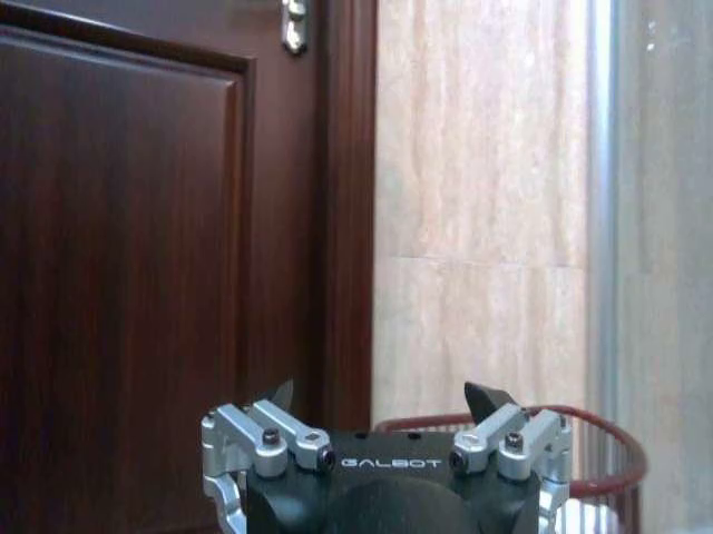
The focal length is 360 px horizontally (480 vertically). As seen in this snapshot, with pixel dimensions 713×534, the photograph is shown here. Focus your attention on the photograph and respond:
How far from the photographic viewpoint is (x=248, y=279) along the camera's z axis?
646 millimetres

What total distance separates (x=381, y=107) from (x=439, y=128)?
114 mm

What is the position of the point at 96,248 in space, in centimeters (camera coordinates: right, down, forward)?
(-42.6, -2.7, 57.3)

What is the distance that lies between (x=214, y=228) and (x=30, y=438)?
1.172 feet

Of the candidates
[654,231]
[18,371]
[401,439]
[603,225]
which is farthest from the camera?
[603,225]

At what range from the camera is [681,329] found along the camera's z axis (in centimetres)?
66.0

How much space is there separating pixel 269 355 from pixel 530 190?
0.561m

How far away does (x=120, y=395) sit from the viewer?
1.915 feet

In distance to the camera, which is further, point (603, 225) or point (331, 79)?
point (603, 225)

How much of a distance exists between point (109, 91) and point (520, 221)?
0.745m

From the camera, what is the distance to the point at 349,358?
1.892ft

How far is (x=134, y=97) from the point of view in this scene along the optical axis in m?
0.590

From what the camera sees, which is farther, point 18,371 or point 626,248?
point 626,248

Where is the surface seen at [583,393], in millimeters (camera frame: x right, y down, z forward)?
(457, 190, 752)

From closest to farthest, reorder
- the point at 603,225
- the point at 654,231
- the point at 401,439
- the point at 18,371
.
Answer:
the point at 401,439 → the point at 18,371 → the point at 654,231 → the point at 603,225

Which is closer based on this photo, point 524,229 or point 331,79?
point 331,79

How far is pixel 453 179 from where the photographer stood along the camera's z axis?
66.6 centimetres

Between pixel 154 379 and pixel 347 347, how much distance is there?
326 millimetres

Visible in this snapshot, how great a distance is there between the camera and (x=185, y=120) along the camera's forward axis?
616mm

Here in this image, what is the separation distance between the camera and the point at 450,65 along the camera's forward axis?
67.0cm

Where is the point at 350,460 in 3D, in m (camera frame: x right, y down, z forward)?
(-0.005, 0.050, 0.129)

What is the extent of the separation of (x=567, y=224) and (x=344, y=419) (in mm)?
549

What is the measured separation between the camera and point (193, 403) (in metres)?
0.618
